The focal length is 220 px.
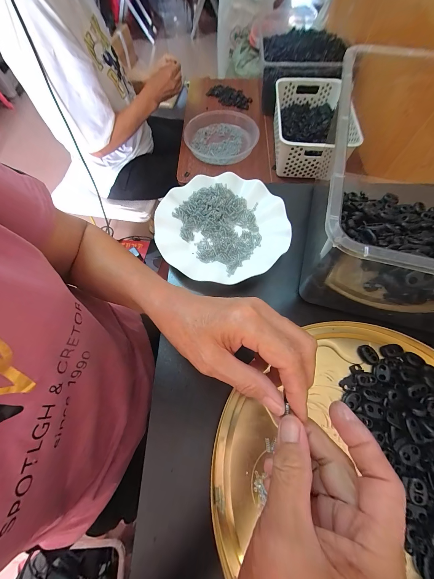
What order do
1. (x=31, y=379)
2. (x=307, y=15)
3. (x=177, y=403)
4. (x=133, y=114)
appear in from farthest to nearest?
(x=307, y=15)
(x=133, y=114)
(x=177, y=403)
(x=31, y=379)

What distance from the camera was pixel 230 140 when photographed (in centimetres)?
74.1

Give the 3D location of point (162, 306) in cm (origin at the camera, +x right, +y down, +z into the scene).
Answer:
(-4.8, 1.5, 19.6)

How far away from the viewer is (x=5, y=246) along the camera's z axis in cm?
16.4

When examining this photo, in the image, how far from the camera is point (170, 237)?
312mm

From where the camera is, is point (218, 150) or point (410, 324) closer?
point (410, 324)

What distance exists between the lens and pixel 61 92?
1.849 feet

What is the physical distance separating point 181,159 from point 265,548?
83.1 cm

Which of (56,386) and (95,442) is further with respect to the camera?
(95,442)

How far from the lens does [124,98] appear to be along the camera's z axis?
708mm

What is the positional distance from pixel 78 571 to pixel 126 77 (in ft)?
4.42

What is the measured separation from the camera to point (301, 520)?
0.376 ft

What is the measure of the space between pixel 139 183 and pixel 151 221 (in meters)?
0.21

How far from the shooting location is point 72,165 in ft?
2.64

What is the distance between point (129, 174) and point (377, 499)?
98.4cm

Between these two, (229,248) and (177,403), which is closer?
(229,248)

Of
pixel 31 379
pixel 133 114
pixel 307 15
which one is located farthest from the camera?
pixel 307 15

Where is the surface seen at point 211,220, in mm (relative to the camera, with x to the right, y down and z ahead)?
(-8, -100, 321)

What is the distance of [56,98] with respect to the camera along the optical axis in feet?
1.88

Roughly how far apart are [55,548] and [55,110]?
0.95 m

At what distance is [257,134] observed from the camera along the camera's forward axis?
72.2cm

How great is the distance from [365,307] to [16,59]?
947 mm

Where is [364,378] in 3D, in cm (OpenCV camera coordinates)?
(15.8, 9.6, 23.8)
